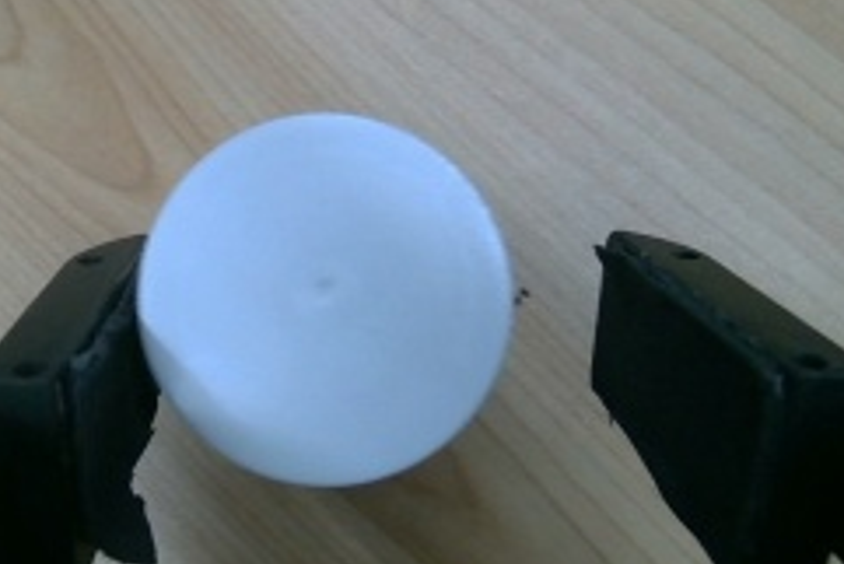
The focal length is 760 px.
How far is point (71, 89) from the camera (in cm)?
14.3
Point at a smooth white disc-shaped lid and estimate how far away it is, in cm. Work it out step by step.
Pixel: (327, 271)
Opposite edges: (196, 168), (458, 430)
Size in pixels = sqrt((458 - 196)^2 + (430 - 168)^2) = 371 px
Actual size: about 4.3 cm
Distance = focal length * actual size / size in pixels = 760 * 4.3 / 371 = 8.8 cm
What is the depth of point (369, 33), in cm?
14.3
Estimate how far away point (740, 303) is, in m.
0.076
